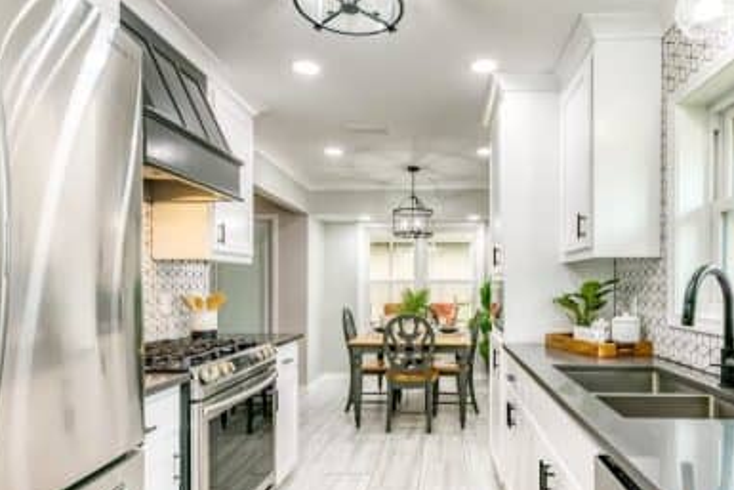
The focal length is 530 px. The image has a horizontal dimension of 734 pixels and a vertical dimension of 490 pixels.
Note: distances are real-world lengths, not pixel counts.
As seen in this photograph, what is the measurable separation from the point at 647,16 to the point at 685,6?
37.3 inches

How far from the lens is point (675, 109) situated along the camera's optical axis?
7.45 ft

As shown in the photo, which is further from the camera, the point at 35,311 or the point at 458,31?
the point at 458,31

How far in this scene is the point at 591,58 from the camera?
8.40 feet

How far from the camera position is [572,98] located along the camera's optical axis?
2.90 metres

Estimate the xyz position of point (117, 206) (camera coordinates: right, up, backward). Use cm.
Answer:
(-50, 7, -117)

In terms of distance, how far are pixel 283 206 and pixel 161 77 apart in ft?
13.3

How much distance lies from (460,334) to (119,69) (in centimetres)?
460

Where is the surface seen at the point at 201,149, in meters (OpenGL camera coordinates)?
(-0.70, 0.40, -2.47)

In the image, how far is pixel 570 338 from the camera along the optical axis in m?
2.84

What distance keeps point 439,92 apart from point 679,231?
1.90 metres

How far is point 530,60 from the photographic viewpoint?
3.04 m

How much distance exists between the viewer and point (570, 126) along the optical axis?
292 centimetres

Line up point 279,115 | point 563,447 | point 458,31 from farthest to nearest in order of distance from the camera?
point 279,115 → point 458,31 → point 563,447

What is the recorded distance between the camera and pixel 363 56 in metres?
3.08

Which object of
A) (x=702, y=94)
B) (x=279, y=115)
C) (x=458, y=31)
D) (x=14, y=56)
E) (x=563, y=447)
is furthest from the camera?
(x=279, y=115)

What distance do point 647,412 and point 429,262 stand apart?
18.8 ft

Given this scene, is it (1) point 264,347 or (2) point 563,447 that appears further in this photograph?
(1) point 264,347

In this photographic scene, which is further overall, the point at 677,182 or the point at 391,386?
the point at 391,386

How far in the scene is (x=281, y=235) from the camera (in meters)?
7.05

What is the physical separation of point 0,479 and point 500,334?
110 inches

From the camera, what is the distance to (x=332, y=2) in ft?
6.65

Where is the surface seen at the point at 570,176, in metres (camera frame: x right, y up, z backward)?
(1.16, 0.38, -2.91)
